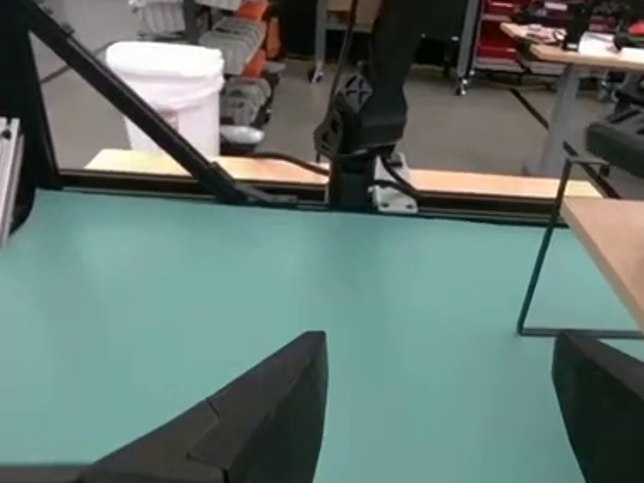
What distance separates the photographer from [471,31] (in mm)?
4145

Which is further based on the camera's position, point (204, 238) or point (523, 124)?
point (523, 124)

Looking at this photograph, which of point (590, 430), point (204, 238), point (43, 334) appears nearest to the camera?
point (590, 430)

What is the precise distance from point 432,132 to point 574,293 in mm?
2964

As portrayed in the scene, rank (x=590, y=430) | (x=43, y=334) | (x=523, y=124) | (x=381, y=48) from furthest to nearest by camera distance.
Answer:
(x=523, y=124), (x=381, y=48), (x=43, y=334), (x=590, y=430)

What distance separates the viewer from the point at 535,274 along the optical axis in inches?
18.82

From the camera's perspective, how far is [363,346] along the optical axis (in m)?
0.488

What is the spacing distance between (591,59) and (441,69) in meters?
2.477

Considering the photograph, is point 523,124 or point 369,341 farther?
point 523,124

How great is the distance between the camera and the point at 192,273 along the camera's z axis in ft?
1.875

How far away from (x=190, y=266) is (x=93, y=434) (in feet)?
0.692

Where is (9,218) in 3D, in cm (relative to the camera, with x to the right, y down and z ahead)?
(-32.3, -2.4, 61.8)

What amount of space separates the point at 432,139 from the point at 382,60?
282.5 cm

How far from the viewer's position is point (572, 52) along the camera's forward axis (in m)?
2.184

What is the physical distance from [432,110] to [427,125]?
0.340m

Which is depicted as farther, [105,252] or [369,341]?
[105,252]

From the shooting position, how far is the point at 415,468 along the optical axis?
1.248ft

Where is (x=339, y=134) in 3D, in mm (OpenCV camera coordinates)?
(22, -121, 635)

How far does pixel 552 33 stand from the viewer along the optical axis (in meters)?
2.326

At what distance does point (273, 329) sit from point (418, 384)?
0.455 ft

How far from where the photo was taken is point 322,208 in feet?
2.264

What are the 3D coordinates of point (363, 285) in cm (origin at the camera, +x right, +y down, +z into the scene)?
(4.4, 4.5, 56.7)

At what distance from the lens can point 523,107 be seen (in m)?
3.948
